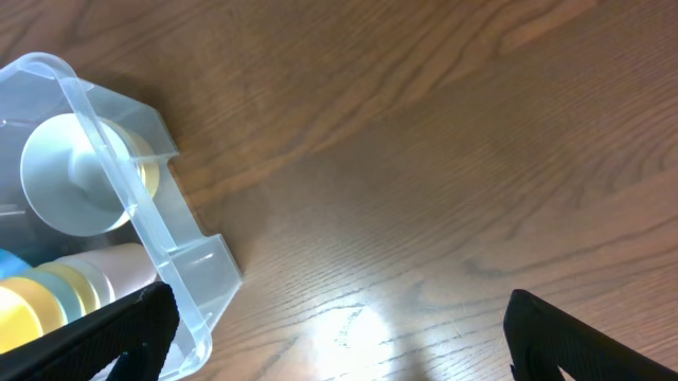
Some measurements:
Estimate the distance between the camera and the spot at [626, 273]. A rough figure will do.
14 inches, roughly.
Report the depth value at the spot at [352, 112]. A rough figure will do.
15 inches.
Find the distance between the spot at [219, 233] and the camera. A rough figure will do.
Estimated at 16 inches.
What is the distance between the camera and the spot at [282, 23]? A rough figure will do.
Roughly 14 inches.
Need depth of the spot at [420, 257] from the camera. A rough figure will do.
Approximately 15 inches.
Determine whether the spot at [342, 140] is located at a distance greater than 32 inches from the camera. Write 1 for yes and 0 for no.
0
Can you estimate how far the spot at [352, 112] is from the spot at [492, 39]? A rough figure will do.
Looks like 6 inches.
